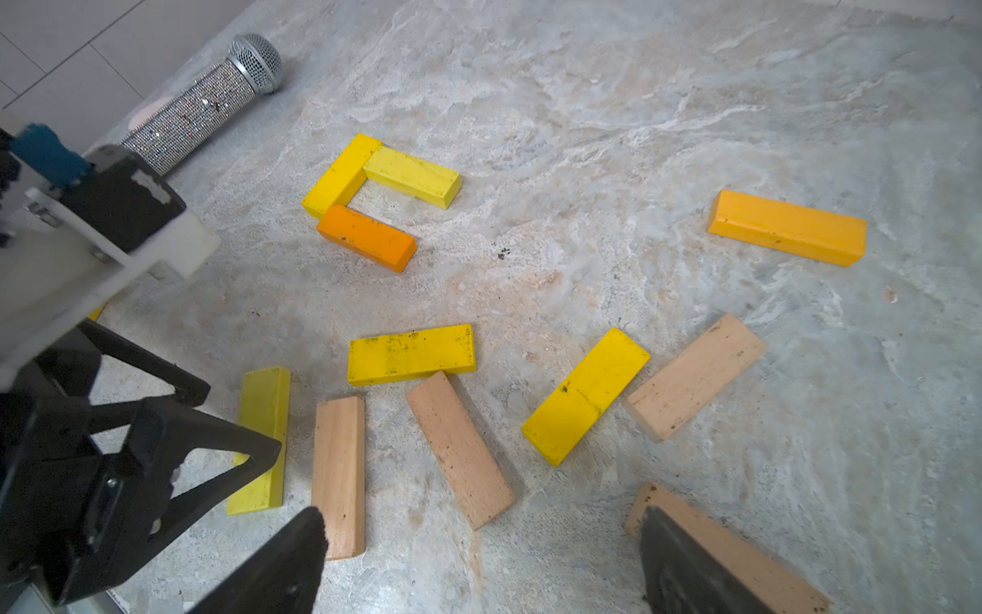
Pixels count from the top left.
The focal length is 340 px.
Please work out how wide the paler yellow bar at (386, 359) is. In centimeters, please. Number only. 3.1
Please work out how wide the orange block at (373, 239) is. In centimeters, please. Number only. 3.1
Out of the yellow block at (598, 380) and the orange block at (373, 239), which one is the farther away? orange block
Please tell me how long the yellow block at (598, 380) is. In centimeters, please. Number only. 9.0
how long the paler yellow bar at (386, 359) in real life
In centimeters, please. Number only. 9.1
